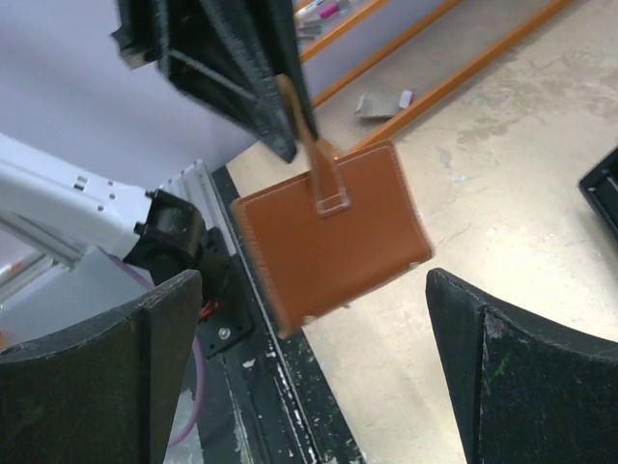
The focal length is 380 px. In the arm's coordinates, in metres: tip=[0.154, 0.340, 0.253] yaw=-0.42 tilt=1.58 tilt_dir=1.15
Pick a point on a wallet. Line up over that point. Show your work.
Wallet: pixel (329, 234)
Going straight down, the gripper lands at: (430, 419)
Offset right in the picture ≈ -0.007 m
Offset up in the picture ≈ 0.053 m
Picture right, in the arm's axes = (cos(yaw), sin(yaw)) = (cos(-0.42), sin(-0.42)) = (0.913, -0.408)
Picture up, in the arm's axes = (-sin(yaw), cos(yaw)) = (0.408, 0.913)
Move = offset right * picture right + offset up * picture up = -0.007 * (0.913, -0.408) + 0.053 * (0.408, 0.913) = (0.015, 0.051) m
Goal = tip + move = (0.154, 0.340) + (0.015, 0.051) = (0.169, 0.391) m
Distance to move = sqrt(0.015^2 + 0.051^2) = 0.053 m
Lined up already (within 0.02 m)? 0.053 >= 0.02, so no
